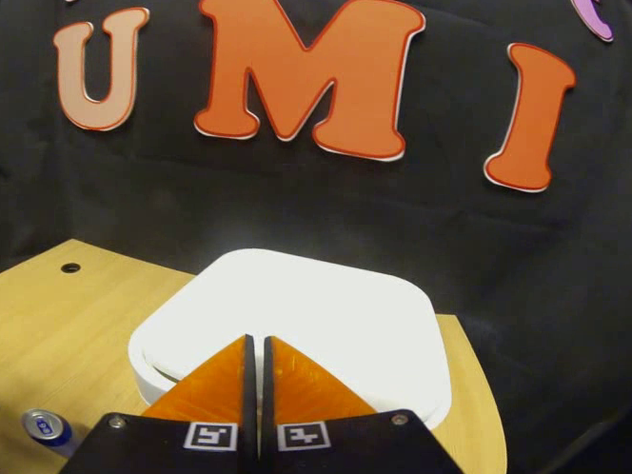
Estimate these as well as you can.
| lens-to-point column 156, row 225 distance | 0.575m |
| direct distance point column 450, row 199–the table at column 24, row 325 | 0.790m |
| distance camera to the table at column 24, row 325 | 0.332m |
| point column 54, row 141 range from camera | 0.500m |
| point column 14, row 321 depth value | 0.326m |
| point column 298, row 148 vs point column 483, row 358 farther | point column 483, row 358 |
